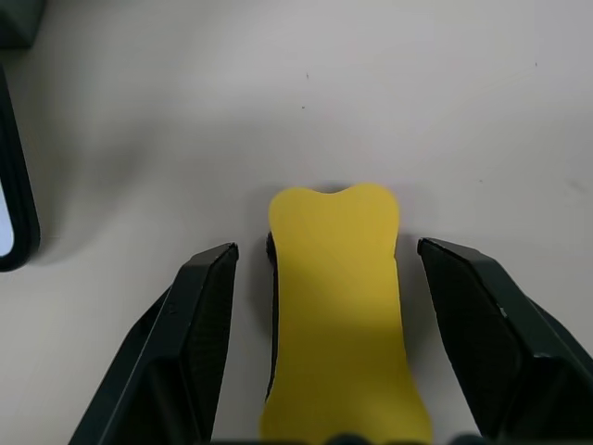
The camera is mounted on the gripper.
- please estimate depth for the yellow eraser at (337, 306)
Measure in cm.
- about 8.9 centimeters
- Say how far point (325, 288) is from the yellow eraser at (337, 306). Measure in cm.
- about 0.5 centimeters
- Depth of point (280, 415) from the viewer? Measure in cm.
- about 7.9 centimeters
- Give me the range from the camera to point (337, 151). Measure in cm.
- about 12.0 centimeters
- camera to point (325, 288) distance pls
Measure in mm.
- about 91 millimeters
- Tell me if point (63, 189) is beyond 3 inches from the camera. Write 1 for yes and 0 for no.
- 1
